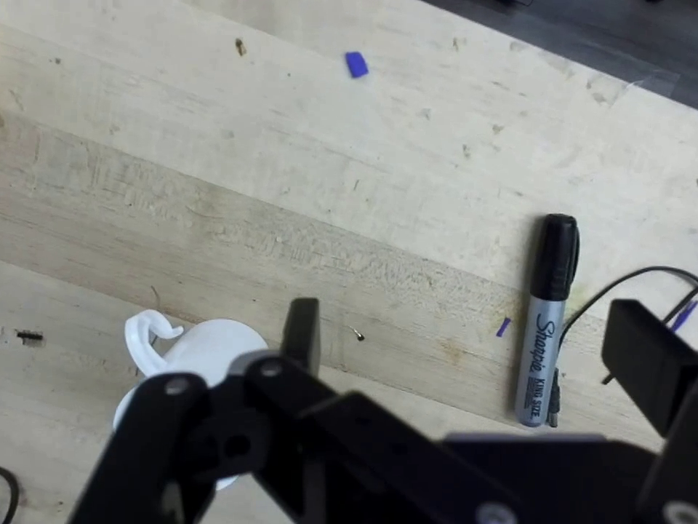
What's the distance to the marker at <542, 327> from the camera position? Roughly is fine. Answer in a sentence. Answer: The marker at <542, 327> sits about 324 mm away.
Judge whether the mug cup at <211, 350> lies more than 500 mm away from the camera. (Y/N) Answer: N
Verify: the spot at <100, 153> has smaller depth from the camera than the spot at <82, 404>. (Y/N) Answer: Y
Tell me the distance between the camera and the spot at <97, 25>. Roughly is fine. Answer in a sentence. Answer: That's 304 mm.
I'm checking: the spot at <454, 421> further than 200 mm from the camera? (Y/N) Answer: Y
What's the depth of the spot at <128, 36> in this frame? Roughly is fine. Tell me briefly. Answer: Depth: 305 mm.
